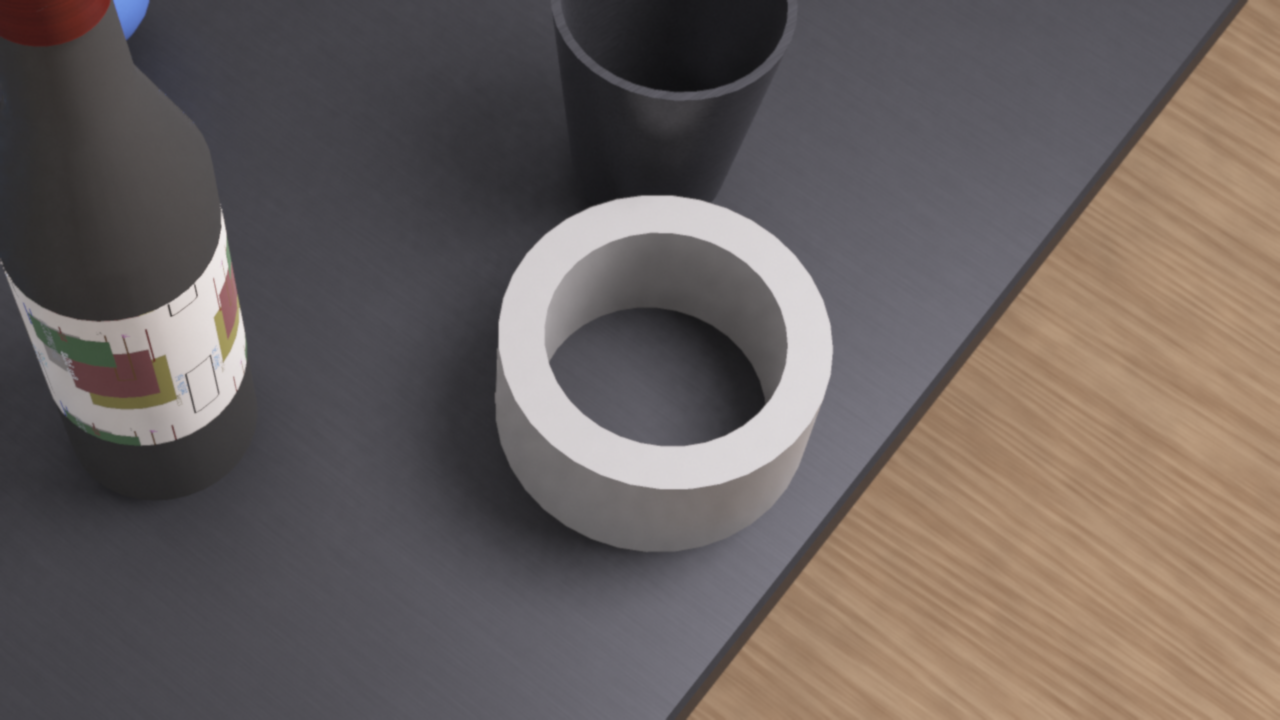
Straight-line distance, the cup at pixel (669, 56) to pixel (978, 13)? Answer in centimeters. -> Approximately 13.2 cm.
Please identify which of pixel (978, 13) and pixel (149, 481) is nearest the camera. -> Pixel (149, 481).
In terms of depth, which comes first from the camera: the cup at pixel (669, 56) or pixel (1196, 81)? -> The cup at pixel (669, 56).
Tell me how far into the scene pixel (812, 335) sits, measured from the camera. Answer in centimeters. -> Approximately 61.8 cm.
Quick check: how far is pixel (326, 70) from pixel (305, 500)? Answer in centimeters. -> Approximately 16.9 cm.
